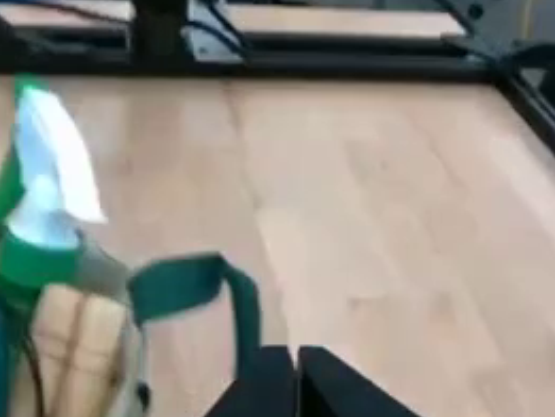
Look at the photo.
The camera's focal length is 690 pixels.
Can you tell me which is farther away, point x=415, y=103 or point x=471, y=222? Answer: Point x=415, y=103
Estimate how far point x=471, y=222 lies from point x=415, y=103 in the physical scene. Use millimeters. Answer: 193 millimetres
Of point x=356, y=281 and point x=18, y=171, which lies nearer to the camera? Answer: Point x=18, y=171
Please determine how far apart point x=473, y=392 and point x=256, y=45 are. Use millimeters. Answer: 460 millimetres
